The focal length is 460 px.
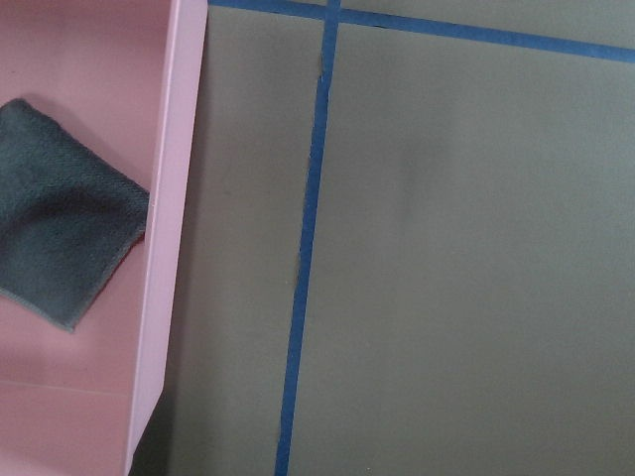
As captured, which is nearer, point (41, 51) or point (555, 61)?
point (41, 51)

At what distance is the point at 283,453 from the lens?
0.363 m

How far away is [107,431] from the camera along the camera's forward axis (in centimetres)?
32.0

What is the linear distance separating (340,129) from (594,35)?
0.208 metres

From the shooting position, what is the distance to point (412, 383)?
364 mm

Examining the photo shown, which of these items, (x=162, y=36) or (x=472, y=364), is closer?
(x=162, y=36)

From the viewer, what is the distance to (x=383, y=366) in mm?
362

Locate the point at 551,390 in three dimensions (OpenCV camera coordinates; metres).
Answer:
(0.188, 0.124, 0.370)

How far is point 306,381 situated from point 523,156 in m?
0.243

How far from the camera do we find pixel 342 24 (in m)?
0.338

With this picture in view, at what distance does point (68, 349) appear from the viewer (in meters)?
0.347

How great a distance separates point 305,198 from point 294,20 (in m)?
0.131

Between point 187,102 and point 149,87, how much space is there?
2.26 inches

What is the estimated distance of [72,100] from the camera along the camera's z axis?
13.08 inches

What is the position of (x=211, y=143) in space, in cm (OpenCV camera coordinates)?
(-7.9, -6.9, 34.0)

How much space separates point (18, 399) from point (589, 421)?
17.56 inches

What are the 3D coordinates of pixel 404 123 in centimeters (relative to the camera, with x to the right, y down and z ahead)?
(6.5, -8.6, 34.7)

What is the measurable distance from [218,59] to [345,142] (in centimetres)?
11.0

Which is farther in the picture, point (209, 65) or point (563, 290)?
point (563, 290)

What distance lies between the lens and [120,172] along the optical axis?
339 mm

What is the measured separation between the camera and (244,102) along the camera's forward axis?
339 mm
